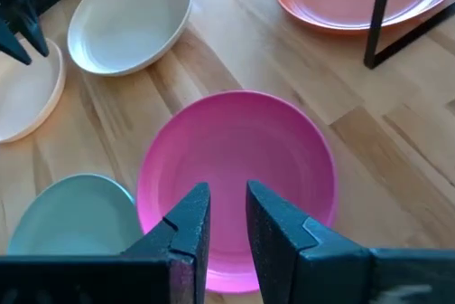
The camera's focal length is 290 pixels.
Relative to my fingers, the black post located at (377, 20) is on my right.
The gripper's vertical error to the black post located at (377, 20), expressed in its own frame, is 6.7 cm up.
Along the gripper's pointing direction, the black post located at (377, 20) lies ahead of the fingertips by 17.4 cm.
